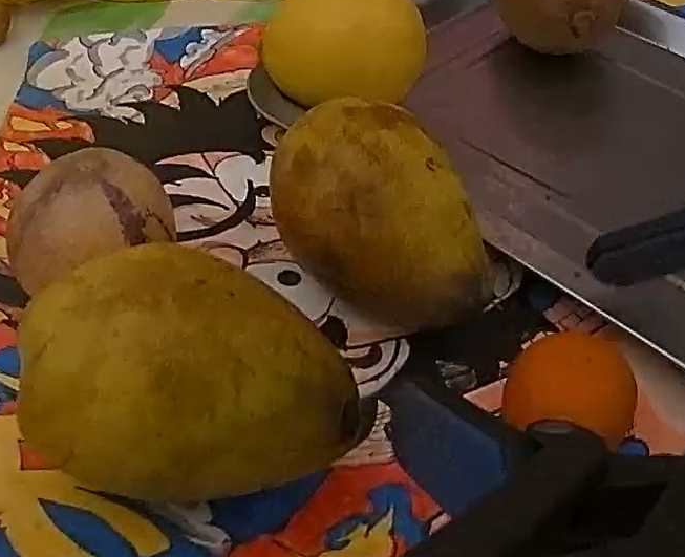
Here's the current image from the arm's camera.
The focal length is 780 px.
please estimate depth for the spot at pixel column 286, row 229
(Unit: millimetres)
Roughly 207 millimetres.
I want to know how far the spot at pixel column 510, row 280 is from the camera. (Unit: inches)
Looks like 9.3 inches.
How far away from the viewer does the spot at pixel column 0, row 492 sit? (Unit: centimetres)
I'd estimate 16.1 centimetres.
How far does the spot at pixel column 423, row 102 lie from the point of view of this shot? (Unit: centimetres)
The spot at pixel column 423, row 102 sits about 30.9 centimetres away.
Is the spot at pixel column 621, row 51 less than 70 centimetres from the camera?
Yes
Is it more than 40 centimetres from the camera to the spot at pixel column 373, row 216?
No
